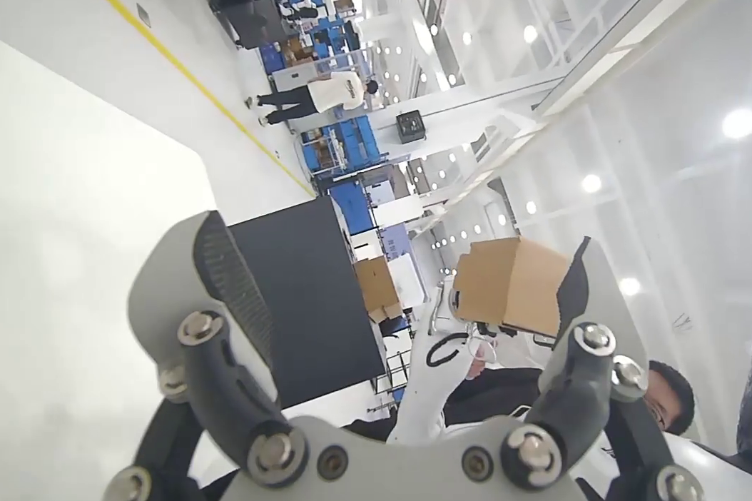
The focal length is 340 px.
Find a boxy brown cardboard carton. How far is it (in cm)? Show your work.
Position in the image: (506, 281)
Endpoints: (502, 324), (519, 238)
Apparent span = √((519 - 502)² + (324 - 238)²) = 88 px
Real span ≈ 7.9 cm
Depth = focal length × real span / apparent span = 340 × 7.9 / 88 = 30.5 cm
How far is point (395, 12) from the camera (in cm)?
669.4
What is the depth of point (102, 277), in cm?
42.0
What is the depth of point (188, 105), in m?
2.40
